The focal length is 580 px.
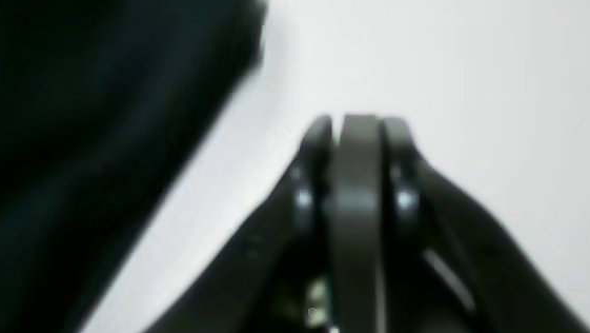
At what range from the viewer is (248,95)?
23.6 cm

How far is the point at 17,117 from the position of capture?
23.3cm

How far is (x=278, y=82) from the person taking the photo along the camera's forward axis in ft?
0.778

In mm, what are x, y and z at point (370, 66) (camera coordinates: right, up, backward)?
(32, 40, -238)

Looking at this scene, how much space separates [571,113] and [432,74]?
2.39 inches

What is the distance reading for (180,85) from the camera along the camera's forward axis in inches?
9.26

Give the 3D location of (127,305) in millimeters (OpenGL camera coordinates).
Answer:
(-60, -51, -217)

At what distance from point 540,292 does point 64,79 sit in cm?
21.3

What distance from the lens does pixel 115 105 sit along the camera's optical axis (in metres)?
0.235

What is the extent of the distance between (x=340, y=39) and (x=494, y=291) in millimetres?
184

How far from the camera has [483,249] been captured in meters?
0.078

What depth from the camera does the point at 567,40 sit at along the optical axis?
23.9 centimetres

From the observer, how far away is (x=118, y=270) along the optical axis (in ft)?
0.722

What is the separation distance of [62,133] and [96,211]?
34 millimetres

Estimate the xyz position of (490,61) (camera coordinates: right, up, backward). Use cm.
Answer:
(8.3, 4.4, -23.7)

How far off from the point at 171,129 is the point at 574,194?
162 millimetres

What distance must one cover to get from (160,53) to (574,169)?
0.173 meters

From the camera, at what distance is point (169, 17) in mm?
244
